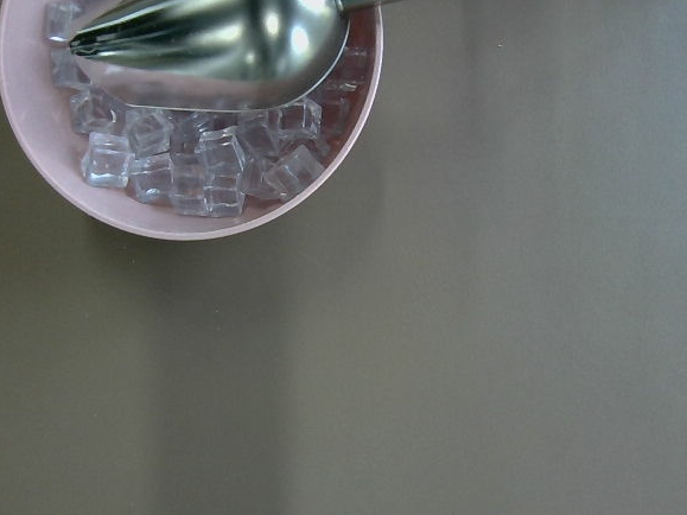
Q1. Quick one: depth of the spot at column 62, row 356 (cm)? Tell me briefly.
A1. 38 cm, roughly.

Q2. Quick one: depth of the metal scoop @ column 218, row 24 (cm)? Tell me briefly.
A2. 27 cm, roughly.

Q3. Quick one: depth of the spot at column 490, row 121 (cm)? Tell me briefly.
A3. 37 cm, roughly.

Q4. Quick one: depth of the spot at column 619, row 334 (cm)? Tell me briefly.
A4. 37 cm, roughly.

Q5. Quick one: depth of the spot at column 522, row 380 (cm)? Tell me briefly.
A5. 37 cm, roughly.

